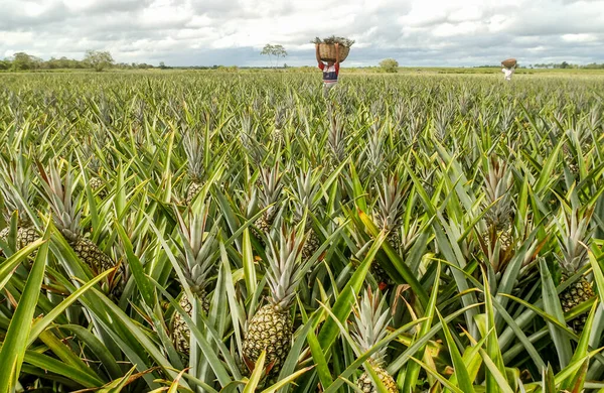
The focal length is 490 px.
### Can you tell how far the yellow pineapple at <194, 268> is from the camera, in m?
It's 1.231 m away.

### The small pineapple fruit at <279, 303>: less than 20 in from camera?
no

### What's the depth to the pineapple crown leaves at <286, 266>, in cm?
113.5 cm.

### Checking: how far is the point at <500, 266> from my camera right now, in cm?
138.0 cm, roughly.

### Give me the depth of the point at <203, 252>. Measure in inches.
Approximately 48.4 in.

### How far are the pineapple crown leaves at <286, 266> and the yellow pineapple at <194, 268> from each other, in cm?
Estimated: 25.4 cm.

